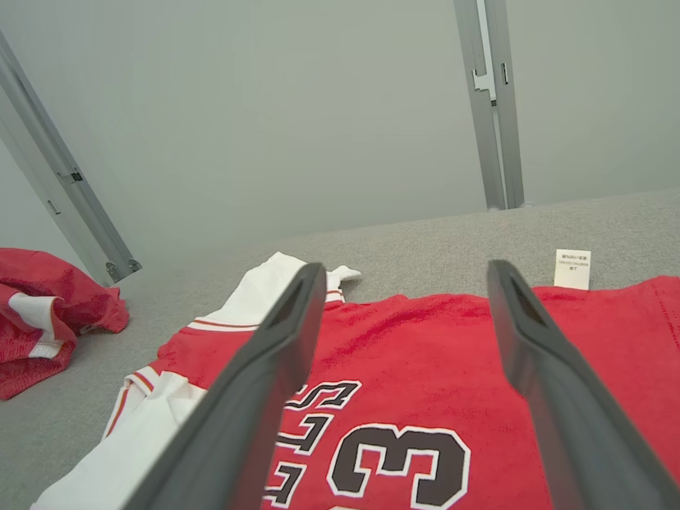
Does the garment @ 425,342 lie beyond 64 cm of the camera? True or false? false
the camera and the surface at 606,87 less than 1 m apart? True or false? true
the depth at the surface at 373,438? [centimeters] 25.2 cm
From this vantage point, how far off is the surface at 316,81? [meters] 0.768 m
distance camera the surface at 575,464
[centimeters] 5.9 cm
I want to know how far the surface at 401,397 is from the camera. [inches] 10.5 in
